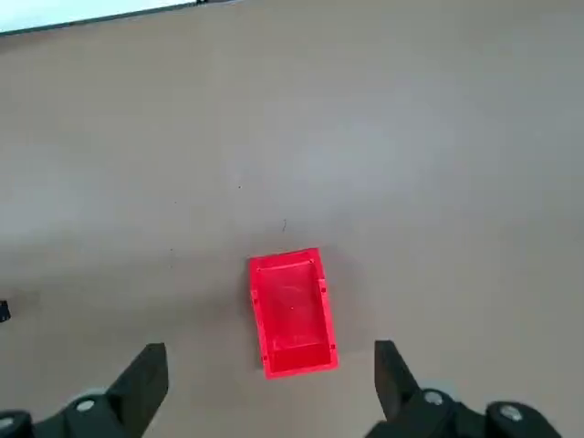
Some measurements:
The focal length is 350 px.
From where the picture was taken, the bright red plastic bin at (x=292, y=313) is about 0.590m away.
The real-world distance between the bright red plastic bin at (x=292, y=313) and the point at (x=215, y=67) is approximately 0.423m.
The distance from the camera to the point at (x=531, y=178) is 0.585m.
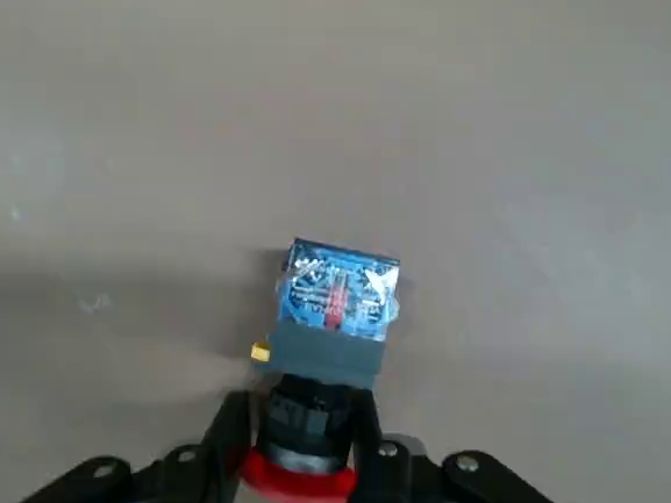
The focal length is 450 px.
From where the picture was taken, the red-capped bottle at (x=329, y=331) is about 0.138m away.
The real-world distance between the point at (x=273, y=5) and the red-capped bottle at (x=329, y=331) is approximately 0.125m.
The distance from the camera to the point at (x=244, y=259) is 0.164m.
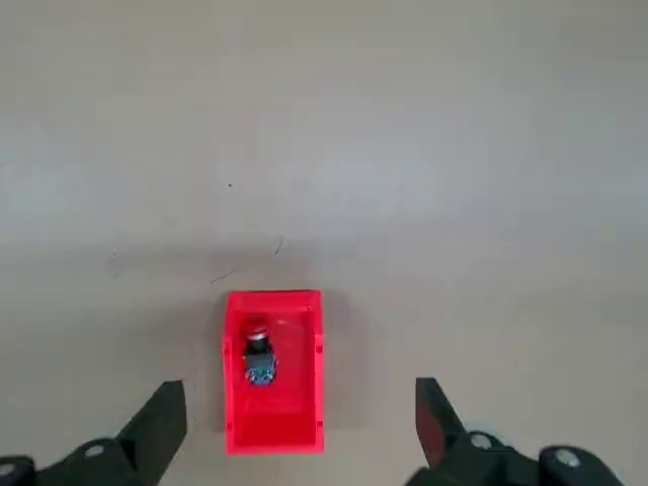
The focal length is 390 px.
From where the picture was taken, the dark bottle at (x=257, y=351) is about 0.478m away.
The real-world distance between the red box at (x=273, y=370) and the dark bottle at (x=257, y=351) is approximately 0.033m.
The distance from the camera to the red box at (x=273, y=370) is 0.487m.
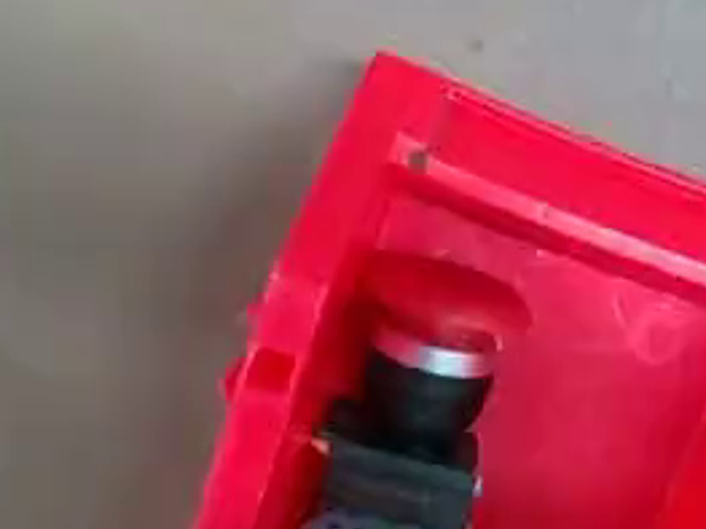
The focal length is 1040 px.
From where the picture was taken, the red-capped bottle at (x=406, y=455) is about 0.215m away.
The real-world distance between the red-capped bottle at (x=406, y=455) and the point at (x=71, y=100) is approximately 0.109m.
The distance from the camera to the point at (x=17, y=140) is 0.251m.
